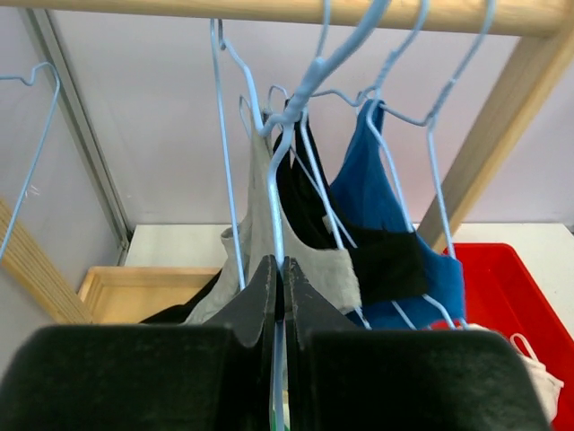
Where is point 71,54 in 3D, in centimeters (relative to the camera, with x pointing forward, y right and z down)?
(54.0, -34.0, -25.7)

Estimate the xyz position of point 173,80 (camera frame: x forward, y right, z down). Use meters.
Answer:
(0.583, -0.193, -0.232)

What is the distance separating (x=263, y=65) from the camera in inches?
22.73

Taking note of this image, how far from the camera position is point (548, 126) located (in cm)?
70.7

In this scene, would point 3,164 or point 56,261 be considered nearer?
point 3,164

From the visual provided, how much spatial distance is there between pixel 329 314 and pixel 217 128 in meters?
0.62

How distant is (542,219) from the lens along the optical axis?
927 mm

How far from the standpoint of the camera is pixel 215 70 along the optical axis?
1.863 feet

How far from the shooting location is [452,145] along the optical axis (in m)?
0.73

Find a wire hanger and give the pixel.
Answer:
(271, 192)

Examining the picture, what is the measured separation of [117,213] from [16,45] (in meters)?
0.38

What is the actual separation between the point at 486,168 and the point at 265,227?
23.9cm

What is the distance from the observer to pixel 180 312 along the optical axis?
24.88 inches

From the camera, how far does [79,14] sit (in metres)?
0.50

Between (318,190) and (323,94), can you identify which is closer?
(318,190)

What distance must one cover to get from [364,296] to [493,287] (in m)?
0.59

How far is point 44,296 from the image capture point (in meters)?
0.48

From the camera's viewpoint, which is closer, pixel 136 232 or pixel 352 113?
pixel 352 113
